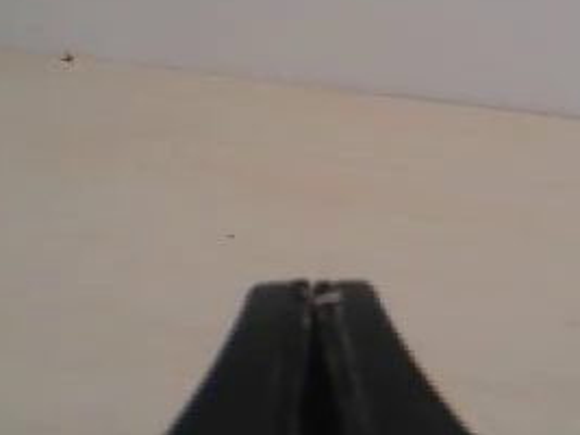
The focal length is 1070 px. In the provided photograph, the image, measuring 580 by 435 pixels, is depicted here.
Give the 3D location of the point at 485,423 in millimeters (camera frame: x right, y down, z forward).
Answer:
(79, 81, 446)

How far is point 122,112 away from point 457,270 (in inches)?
9.74

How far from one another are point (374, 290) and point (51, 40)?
32.9 centimetres

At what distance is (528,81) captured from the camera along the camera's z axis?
689mm

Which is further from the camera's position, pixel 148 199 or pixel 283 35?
pixel 283 35

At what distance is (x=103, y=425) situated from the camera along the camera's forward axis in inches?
17.07

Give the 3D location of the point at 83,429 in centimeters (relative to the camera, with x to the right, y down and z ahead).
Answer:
(-8.0, 8.1, 43.1)

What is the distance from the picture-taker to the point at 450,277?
1.746 feet

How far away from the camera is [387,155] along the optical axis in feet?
2.092

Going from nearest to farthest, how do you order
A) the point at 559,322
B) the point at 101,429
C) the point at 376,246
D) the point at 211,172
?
the point at 101,429 → the point at 559,322 → the point at 376,246 → the point at 211,172

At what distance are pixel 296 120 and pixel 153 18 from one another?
0.406 feet

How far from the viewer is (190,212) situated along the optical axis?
570 mm

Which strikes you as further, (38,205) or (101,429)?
(38,205)

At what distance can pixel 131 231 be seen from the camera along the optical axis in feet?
1.807

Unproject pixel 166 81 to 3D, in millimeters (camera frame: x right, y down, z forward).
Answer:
(-83, -91, 711)

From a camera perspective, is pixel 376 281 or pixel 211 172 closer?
pixel 376 281

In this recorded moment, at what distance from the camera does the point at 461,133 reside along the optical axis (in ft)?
2.194

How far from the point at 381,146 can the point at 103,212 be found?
17.9cm

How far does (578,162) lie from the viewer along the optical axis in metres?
0.646

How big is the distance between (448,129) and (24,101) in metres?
0.269

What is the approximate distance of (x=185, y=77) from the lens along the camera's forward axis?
72.0cm

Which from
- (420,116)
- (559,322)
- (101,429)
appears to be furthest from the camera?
(420,116)

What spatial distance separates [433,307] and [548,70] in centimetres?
24.1
